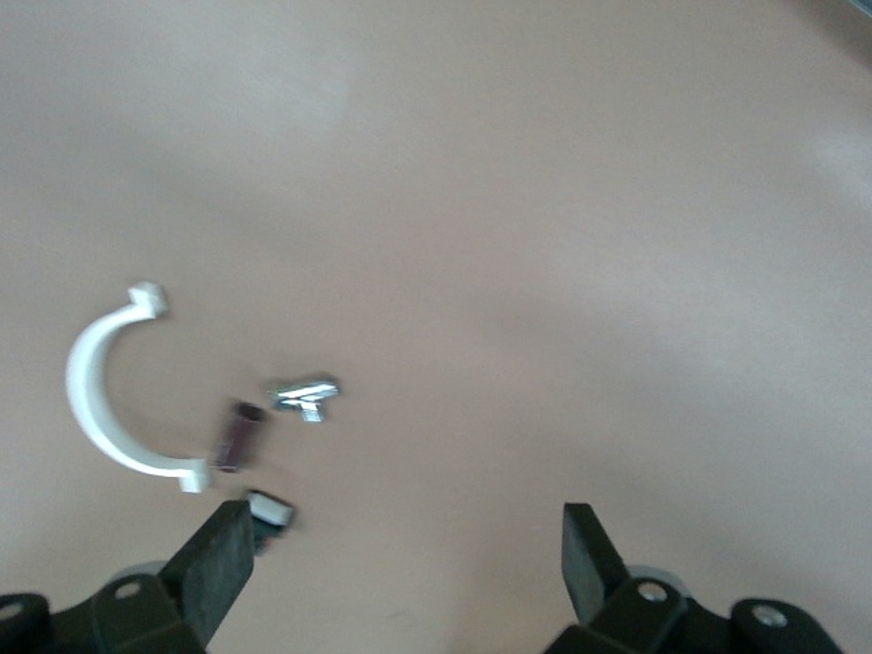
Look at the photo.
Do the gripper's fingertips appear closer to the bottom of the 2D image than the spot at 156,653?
no
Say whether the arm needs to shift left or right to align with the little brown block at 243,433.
left
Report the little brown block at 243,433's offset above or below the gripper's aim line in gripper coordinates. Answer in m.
down by 0.06
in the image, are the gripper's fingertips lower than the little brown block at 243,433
yes
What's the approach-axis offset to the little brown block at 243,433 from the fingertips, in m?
0.31
